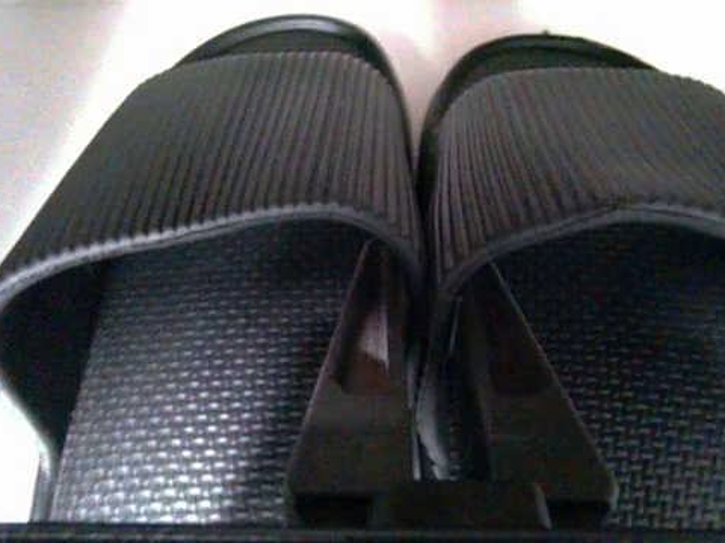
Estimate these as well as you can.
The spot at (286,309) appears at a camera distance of 13 cm.
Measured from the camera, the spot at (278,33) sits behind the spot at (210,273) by 5 cm.
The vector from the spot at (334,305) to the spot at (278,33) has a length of 12 cm.
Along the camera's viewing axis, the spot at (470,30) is 21 cm out.
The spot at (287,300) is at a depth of 14 cm.
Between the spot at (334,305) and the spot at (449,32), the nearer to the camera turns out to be the spot at (334,305).
